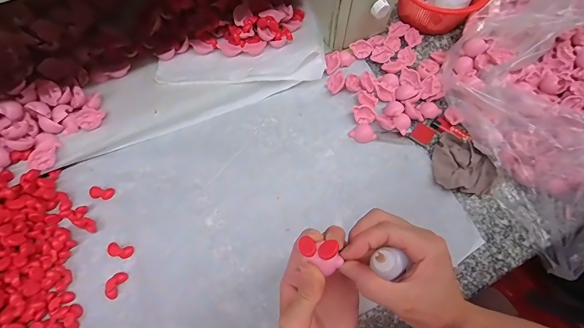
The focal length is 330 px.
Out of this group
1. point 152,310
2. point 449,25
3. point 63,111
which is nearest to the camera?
point 152,310

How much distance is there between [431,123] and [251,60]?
28.8cm

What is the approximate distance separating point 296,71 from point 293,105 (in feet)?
0.166

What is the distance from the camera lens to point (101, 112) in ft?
1.478

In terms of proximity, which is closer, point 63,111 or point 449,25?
point 63,111

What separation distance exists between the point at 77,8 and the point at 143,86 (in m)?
0.163

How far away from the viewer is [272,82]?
19.01 inches

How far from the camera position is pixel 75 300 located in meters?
0.389

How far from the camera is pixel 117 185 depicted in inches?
17.58

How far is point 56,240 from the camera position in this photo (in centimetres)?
39.5

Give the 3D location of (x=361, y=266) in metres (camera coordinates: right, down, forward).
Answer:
(0.054, 0.080, 0.253)

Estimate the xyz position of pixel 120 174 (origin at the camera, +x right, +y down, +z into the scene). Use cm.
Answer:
(-23.8, 1.4, 45.2)

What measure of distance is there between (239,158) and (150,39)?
23.4cm

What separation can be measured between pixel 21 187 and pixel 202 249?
0.247 metres

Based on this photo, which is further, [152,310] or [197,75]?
[197,75]

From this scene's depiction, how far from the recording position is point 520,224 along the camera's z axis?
434 millimetres

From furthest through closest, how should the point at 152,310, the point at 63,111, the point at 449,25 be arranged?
the point at 449,25
the point at 63,111
the point at 152,310

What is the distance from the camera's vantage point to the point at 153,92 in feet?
1.534

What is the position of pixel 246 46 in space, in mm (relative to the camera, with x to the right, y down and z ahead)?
(-70, -181, 502)

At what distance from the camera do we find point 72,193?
1.435ft

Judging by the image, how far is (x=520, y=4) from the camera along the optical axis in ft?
1.742

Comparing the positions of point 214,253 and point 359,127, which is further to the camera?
point 359,127

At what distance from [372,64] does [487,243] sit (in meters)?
0.313
